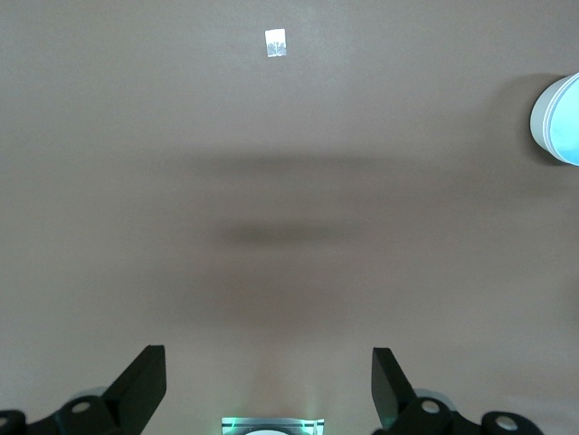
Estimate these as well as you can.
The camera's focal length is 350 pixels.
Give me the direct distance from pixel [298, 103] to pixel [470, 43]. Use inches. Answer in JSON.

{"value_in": 9.1}

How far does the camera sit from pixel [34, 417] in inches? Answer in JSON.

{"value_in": 24.5}

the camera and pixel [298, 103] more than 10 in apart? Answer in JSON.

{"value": true}

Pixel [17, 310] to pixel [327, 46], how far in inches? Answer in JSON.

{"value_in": 24.3}

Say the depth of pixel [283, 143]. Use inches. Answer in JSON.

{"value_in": 18.9}

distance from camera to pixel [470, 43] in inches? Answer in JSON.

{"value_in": 17.4}

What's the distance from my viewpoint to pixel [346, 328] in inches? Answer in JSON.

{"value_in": 22.3}

